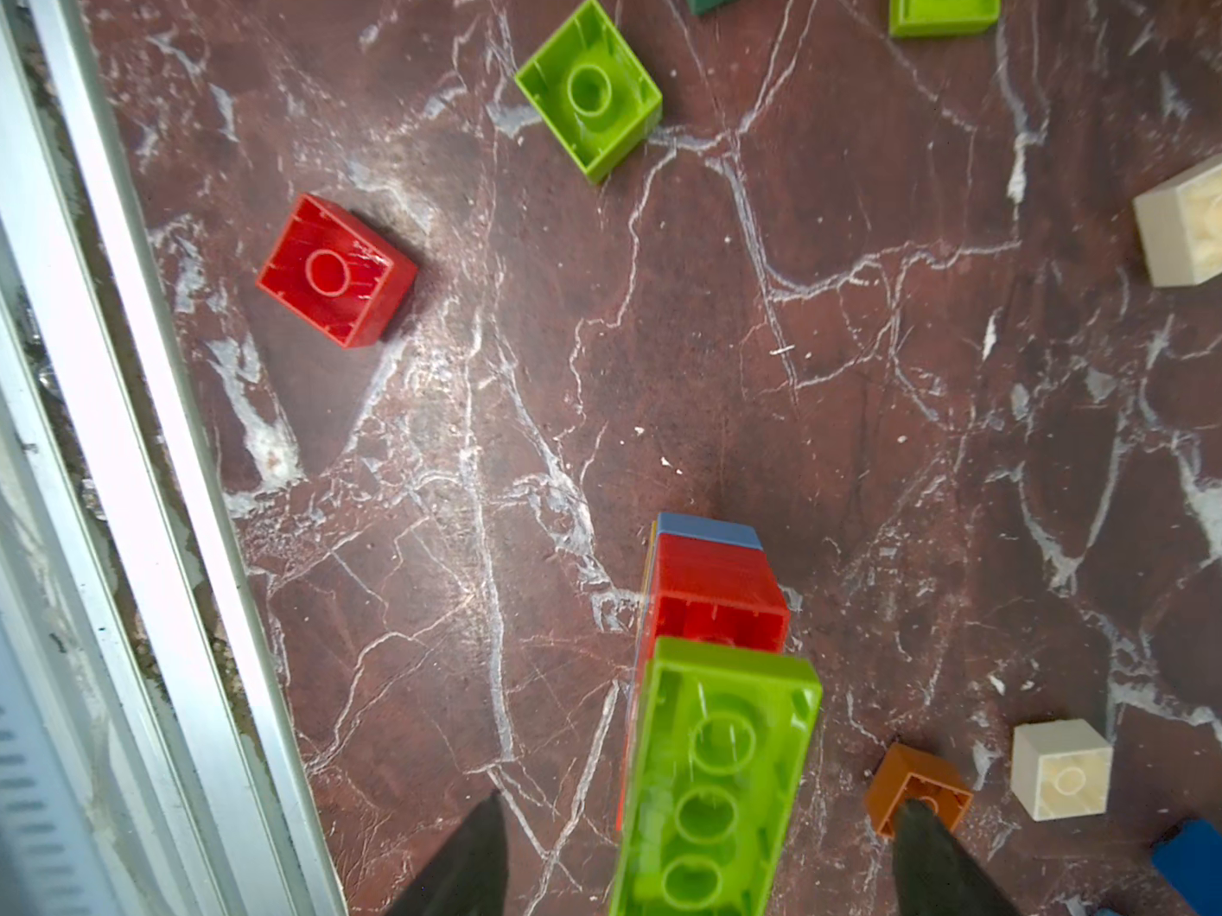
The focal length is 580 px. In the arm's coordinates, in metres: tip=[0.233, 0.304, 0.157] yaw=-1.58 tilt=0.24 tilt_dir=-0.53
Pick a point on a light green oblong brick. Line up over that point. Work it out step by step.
Light green oblong brick: at (712, 794)
Where the gripper would land: (690, 749)
Gap right in the image ~ 0.004 m
Gap up in the image ~ -0.010 m
Image right, in the arm's axes = (cos(yaw), sin(yaw)) = (cos(-1.58), sin(-1.58)) = (-0.009, -1.000)
Image up, in the arm's axes = (-sin(yaw), cos(yaw)) = (1.000, -0.009)
Move = gap right * image right + gap up * image up = 0.004 * (-0.009, -1.000) + (-0.010) * (1.000, -0.009) = (-0.010, -0.004) m
New position = tip + move = (0.233, 0.304) + (-0.010, -0.004) = (0.223, 0.300) m
Distance to move = sqrt((-0.010)**2 + (-0.004)**2) = 0.011 m
Lined up before the move (within 0.02 m)? 0.011 < 0.02, so yes
